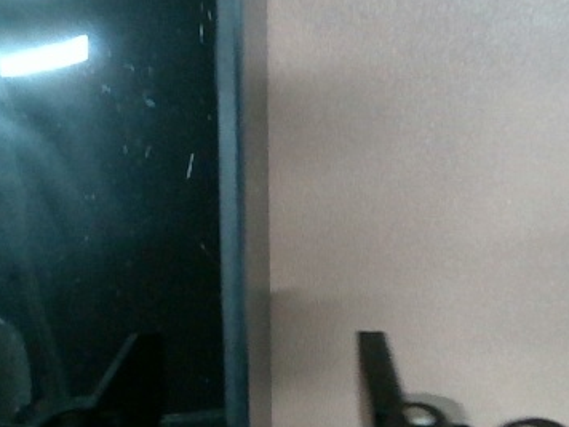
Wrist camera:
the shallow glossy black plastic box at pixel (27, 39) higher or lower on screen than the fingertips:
Higher
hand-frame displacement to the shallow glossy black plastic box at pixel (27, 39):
Left by 7.2 cm, up by 8.6 cm and forward by 3.5 cm
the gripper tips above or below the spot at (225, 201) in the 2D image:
Below
